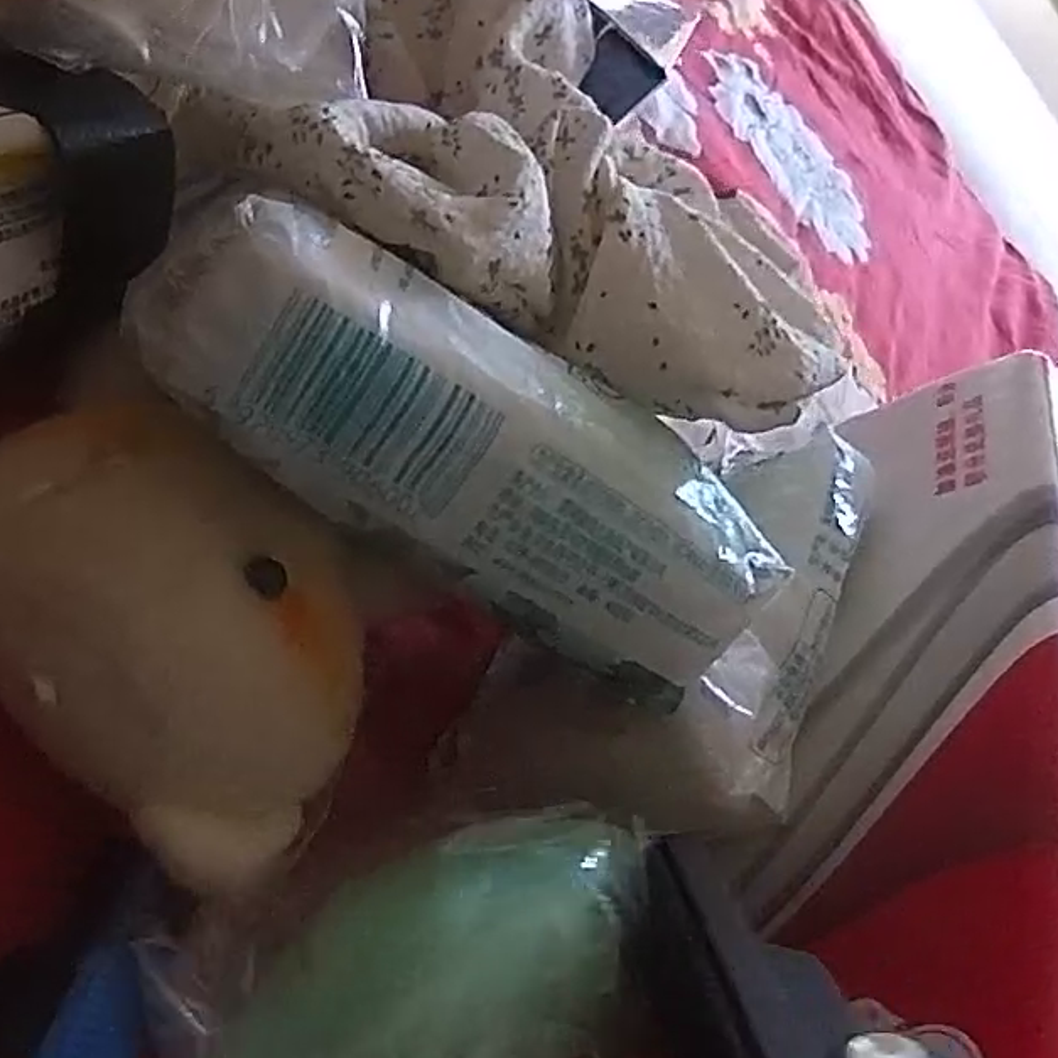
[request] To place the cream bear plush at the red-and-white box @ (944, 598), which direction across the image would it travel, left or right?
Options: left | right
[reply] right
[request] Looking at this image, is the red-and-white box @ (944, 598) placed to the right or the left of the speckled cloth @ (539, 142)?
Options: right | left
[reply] right
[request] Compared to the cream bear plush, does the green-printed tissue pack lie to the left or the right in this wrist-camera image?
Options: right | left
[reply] right
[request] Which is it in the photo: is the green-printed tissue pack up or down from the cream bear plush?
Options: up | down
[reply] up
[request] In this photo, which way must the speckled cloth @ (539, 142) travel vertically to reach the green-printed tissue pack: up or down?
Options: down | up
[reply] down
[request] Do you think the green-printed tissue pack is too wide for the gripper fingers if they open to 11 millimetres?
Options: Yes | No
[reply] Yes
